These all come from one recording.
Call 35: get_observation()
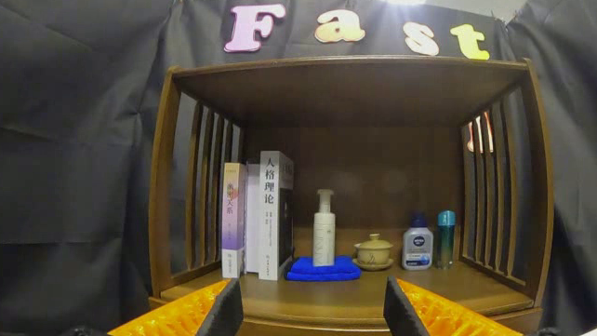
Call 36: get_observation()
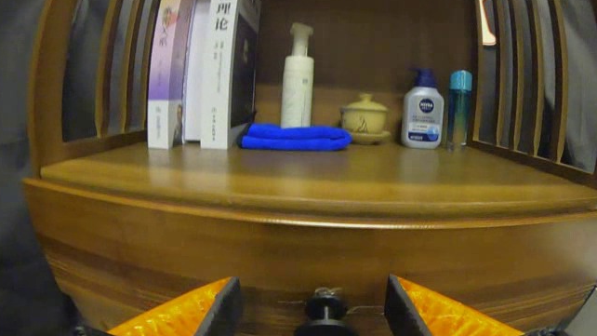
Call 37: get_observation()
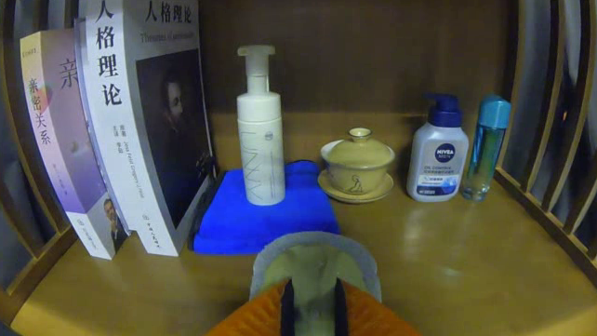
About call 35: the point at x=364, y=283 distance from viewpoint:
496 mm
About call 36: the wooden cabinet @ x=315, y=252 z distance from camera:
168 mm
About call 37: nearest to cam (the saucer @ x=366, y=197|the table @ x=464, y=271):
the table
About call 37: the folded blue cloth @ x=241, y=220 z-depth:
279 mm
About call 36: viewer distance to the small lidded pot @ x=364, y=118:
418 mm
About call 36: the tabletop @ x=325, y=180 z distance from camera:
242 mm
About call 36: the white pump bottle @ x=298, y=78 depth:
406 mm
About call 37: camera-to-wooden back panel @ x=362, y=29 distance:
317 mm
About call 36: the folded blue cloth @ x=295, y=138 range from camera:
365 mm
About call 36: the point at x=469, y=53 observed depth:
463 mm
